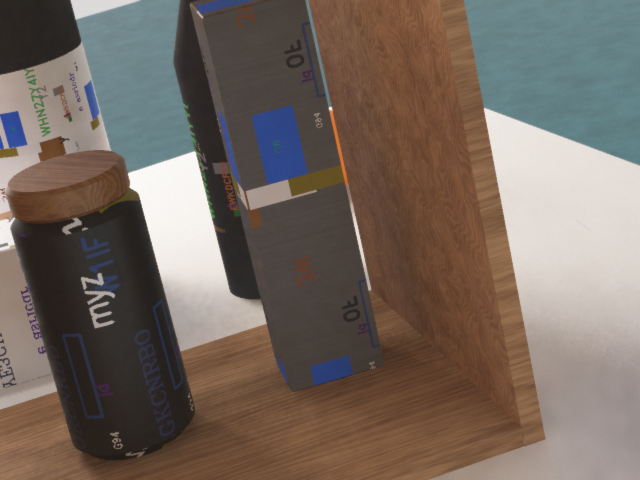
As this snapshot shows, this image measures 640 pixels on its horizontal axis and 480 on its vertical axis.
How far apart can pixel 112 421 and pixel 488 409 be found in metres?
0.170

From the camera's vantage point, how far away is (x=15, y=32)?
965mm

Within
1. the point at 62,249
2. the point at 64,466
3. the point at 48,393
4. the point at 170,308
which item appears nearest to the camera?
the point at 62,249

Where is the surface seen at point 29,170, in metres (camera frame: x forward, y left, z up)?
(0.798, 0.132, 0.032)

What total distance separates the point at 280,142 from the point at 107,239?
92 millimetres

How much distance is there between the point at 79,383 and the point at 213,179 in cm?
20.8

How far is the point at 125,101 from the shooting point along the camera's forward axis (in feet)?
14.252

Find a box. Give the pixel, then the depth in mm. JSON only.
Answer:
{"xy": [289, 187], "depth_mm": 808}

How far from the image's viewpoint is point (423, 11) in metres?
0.717

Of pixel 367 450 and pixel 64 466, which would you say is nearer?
pixel 367 450

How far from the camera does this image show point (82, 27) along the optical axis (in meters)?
5.286

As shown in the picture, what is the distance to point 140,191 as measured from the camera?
4.019ft

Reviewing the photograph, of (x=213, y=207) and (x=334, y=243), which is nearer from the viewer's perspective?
(x=334, y=243)

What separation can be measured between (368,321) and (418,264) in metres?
0.036

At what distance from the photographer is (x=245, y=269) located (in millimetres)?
984

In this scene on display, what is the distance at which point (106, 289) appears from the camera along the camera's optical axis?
776 mm

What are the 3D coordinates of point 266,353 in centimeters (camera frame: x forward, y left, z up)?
(89.0, 2.7, -5.8)

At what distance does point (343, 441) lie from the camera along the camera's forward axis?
2.563ft
